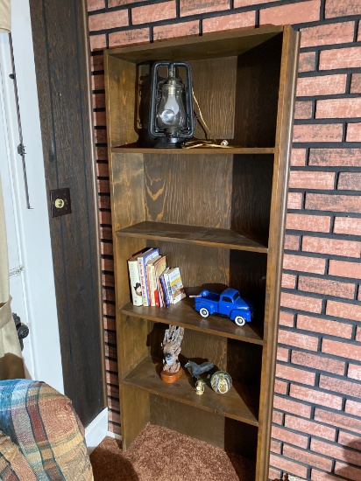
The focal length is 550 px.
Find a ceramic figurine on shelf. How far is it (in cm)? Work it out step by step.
Pixel: (172, 354)
Endpoints: (169, 383), (173, 325)
Apparent span = sqrt((173 - 169)^2 + (383 - 325)^2) = 58 px
Real span: about 25.1 cm
Depth = focal length * real span / apparent span = 550 * 25.1 / 58 = 238.0 cm
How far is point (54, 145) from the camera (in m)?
2.169
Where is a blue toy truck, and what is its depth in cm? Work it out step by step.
Pixel: (224, 305)
Endpoints: (191, 296), (252, 311)
Apparent span = sqrt((252 - 191)^2 + (311 - 296)^2) = 63 px
Real span: about 25.1 cm
Depth = focal length * real span / apparent span = 550 * 25.1 / 63 = 219.1 cm
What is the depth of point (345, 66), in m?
1.939
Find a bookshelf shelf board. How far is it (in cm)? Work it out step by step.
Pixel: (192, 151)
Endpoints: (111, 149), (272, 151)
Apparent span = sqrt((272 - 111)^2 + (151 - 149)^2) = 161 px
Real span: about 62.2 cm
Depth = focal length * real span / apparent span = 550 * 62.2 / 161 = 212.5 cm
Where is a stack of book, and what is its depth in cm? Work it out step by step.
Pixel: (153, 280)
Endpoints: (134, 254), (172, 303)
Apparent span = sqrt((172 - 134)^2 + (303 - 254)^2) = 62 px
Real span: about 26.4 cm
Depth = focal length * real span / apparent span = 550 * 26.4 / 62 = 234.2 cm
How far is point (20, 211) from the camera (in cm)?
206.0
